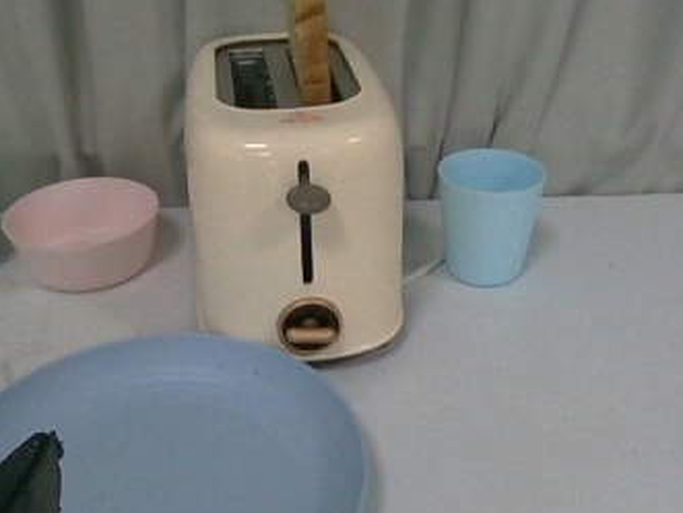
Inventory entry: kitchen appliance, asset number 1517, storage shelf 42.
Depth to the point at (483,184), please. -> 25.6 in
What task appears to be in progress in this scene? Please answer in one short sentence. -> A slice of bread appears to be being placed into or removed from an appliance.
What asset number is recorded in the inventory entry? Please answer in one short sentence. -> The recorded asset number is 1517.
Given 10 in, is the blue plate at (151,491) nearer the camera than that? Yes or no? -> no
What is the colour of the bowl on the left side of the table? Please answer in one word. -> Pink
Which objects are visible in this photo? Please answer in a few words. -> Toaster, bread, bowl, cup, plate, curtain
